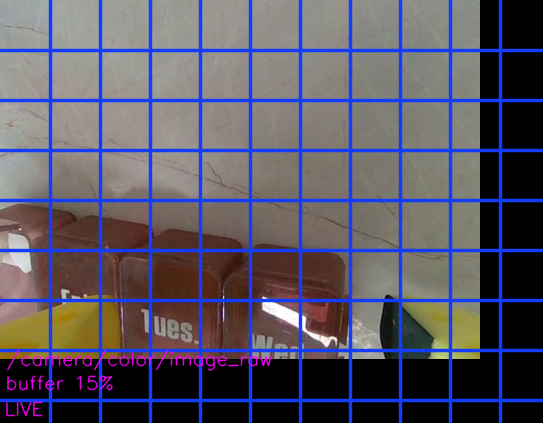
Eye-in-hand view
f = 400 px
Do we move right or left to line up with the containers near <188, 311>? left
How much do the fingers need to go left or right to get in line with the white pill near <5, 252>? left by 73 mm
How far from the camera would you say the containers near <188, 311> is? 99 mm
